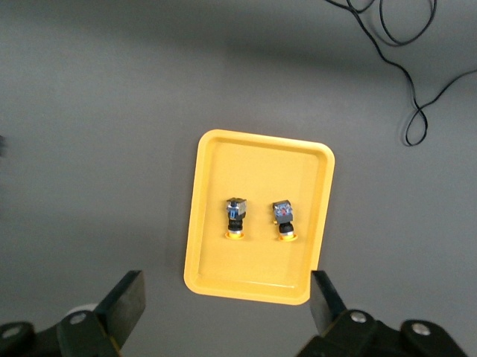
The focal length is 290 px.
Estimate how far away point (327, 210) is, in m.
0.595
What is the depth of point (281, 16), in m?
0.552
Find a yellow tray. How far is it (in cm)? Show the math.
Location: (264, 170)
Edges: (247, 299), (268, 137)
Size in pixels = sqrt((268 - 247)**2 + (299 - 137)**2) = 163 px
True size ~ 33.3 cm
Distance from the camera = focal length * true size / size in pixels = 290 * 33.3 / 163 = 59.2 cm
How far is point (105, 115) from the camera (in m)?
0.573
